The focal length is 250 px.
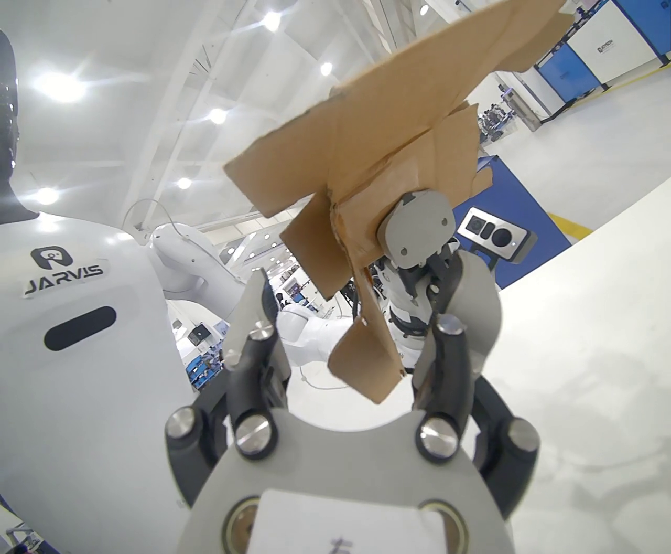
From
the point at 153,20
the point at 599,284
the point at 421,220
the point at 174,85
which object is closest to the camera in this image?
the point at 421,220

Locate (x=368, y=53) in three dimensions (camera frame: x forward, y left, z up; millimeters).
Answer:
(4726, -468, 4113)

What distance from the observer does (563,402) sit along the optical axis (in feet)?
1.037

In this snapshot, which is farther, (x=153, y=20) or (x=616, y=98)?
(x=616, y=98)

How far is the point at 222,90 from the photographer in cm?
359.0

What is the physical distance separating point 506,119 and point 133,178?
7126 millimetres

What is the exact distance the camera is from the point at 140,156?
346.9cm

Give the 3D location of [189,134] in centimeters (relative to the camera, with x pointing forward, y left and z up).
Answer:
(373.8, 239.7, 204.3)

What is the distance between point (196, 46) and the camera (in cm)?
277.3

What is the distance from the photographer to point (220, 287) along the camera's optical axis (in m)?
0.494

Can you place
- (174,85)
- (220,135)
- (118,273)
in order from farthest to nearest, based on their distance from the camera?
(220,135)
(174,85)
(118,273)

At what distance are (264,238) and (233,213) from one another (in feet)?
3.311

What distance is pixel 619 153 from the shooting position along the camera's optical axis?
2.137 m

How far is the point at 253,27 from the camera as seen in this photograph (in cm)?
314.2

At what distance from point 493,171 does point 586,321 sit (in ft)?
3.590

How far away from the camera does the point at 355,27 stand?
408.6cm

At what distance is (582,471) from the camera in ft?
0.797

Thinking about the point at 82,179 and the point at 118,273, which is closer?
the point at 118,273

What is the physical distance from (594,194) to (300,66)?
4.371 metres

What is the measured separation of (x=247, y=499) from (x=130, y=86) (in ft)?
13.779

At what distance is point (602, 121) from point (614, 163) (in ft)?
5.438

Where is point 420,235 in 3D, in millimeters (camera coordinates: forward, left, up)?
(157, -48, 19)

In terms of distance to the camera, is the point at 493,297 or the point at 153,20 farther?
the point at 153,20
